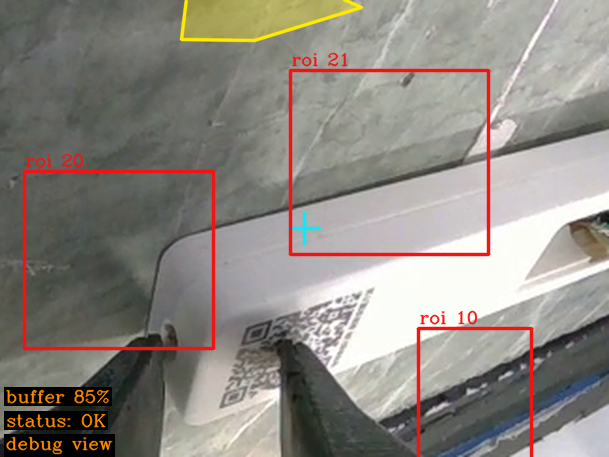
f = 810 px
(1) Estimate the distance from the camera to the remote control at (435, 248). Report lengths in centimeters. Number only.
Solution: 15.6
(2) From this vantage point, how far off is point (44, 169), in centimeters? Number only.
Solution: 11.1
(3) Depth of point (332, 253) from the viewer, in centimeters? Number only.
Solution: 14.6
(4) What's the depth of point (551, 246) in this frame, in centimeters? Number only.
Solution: 19.8
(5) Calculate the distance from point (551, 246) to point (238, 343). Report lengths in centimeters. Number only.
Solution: 9.4
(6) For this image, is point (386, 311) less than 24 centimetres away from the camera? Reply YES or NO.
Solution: YES.
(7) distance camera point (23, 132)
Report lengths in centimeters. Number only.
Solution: 10.5
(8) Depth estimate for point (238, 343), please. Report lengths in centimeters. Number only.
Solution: 13.8
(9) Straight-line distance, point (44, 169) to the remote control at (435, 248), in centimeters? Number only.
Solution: 7.7
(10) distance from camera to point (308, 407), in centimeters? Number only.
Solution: 10.5
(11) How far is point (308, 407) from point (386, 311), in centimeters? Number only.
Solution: 5.9
